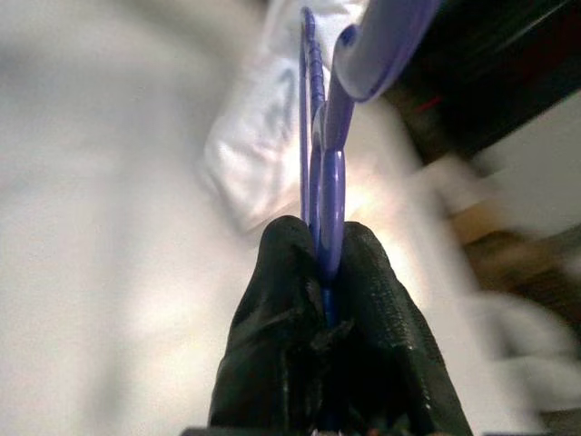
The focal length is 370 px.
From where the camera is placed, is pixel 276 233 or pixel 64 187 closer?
pixel 276 233

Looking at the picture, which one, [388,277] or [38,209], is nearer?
[388,277]

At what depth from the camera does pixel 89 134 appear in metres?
0.226

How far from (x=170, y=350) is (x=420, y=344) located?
157mm

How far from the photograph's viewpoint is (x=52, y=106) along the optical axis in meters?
0.219

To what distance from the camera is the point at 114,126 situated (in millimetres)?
244

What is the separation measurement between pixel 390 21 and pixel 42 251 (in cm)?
17.6

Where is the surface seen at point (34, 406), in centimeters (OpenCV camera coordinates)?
(-9.5, 7.2, 13.7)

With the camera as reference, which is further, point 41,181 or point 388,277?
point 41,181

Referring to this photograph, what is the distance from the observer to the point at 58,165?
0.655ft

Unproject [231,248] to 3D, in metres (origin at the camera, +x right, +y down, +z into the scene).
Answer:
(-0.039, 0.023, 0.250)

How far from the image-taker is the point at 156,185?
239 millimetres

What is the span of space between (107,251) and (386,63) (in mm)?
176

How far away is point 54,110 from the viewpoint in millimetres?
218

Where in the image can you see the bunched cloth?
(254,136)

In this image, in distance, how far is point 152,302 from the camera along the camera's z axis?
0.193m

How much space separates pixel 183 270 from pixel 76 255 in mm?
58

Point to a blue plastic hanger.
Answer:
(331,136)

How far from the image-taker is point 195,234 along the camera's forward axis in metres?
0.238
